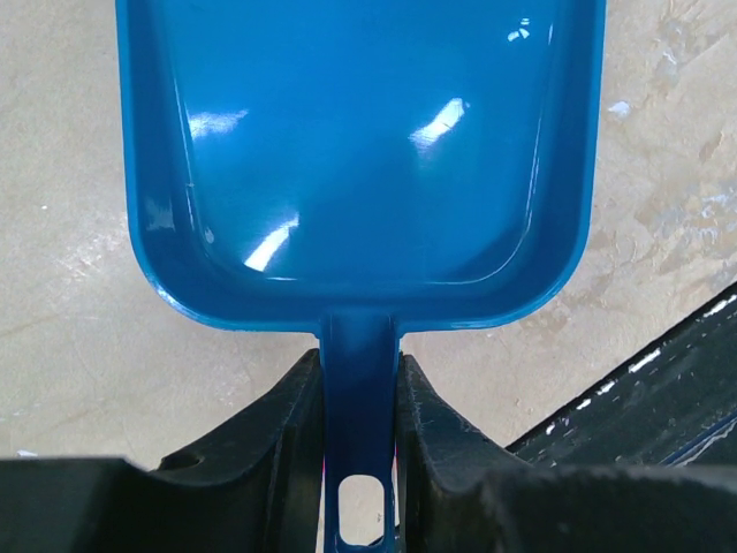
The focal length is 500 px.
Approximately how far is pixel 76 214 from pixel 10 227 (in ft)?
0.081

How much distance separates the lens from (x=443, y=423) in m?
0.090

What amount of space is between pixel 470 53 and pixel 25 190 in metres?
0.169

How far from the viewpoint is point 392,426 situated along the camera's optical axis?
12.9 cm

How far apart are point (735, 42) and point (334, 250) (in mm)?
201

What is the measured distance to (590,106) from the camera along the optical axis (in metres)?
0.123

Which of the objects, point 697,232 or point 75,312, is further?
point 697,232

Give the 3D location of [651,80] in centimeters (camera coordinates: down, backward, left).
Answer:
(-8.4, -20.5, -12.1)

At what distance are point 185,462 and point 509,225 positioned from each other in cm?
10.6

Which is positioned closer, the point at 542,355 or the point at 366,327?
the point at 366,327

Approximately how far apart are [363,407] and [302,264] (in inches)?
1.73

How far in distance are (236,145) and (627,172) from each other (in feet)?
0.557

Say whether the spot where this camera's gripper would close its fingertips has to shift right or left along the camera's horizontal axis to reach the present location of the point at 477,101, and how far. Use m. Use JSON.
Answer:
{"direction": "right", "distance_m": 0.032}

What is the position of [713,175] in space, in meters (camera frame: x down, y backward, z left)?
(-0.046, -0.219, -0.159)

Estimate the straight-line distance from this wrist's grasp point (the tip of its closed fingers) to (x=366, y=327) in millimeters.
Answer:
23

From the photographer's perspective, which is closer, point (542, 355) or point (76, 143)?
point (76, 143)

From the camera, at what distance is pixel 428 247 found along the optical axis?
0.467 ft

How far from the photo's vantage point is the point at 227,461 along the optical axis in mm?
72

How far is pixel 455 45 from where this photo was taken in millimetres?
133

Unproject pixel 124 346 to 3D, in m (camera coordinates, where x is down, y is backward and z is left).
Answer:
(0.029, -0.210, 0.102)

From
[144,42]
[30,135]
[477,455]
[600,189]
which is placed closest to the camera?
[477,455]

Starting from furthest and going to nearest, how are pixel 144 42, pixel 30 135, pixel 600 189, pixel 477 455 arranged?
pixel 600 189 > pixel 30 135 > pixel 144 42 > pixel 477 455

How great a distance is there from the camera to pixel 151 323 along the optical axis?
0.685ft

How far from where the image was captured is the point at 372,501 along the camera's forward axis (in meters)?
0.244

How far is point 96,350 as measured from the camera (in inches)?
8.24

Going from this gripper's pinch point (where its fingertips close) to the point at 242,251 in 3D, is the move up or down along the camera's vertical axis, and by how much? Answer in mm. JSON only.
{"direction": "up", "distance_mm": 33}

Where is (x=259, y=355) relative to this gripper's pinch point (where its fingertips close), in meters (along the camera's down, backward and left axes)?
(0.009, -0.070, 0.045)
